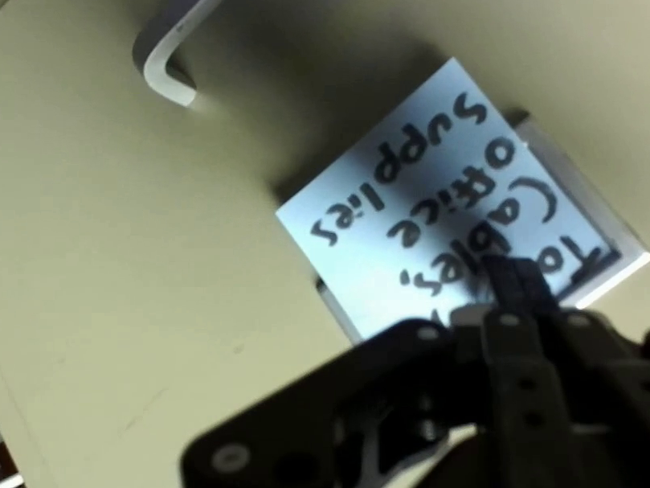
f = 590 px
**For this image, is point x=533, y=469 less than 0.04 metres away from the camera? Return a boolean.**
false

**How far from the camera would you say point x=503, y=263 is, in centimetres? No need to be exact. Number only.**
16

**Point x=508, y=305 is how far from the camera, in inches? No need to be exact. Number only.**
5

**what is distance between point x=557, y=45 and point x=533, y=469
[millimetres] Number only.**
177

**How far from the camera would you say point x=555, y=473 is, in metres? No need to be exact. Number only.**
0.07

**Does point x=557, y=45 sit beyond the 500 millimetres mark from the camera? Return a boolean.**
false

